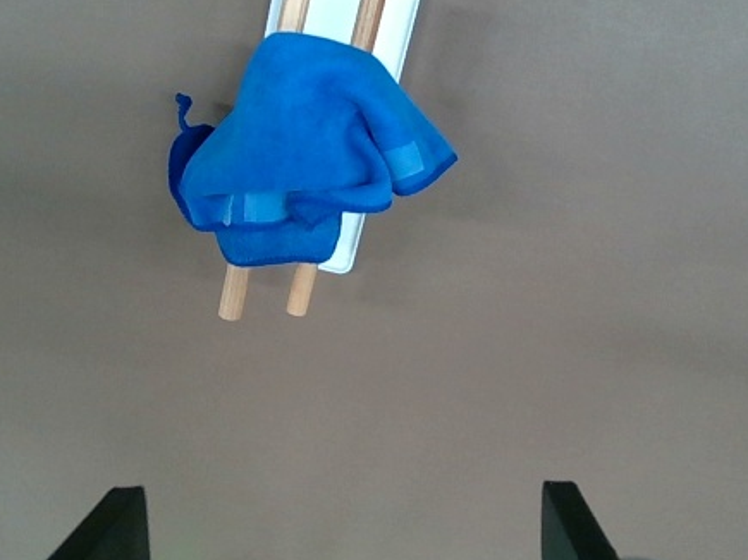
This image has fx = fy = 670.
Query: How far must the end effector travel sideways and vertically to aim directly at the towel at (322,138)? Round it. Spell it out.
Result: Left: one inch and up: four inches.
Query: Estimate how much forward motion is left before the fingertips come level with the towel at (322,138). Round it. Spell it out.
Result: Nine inches.
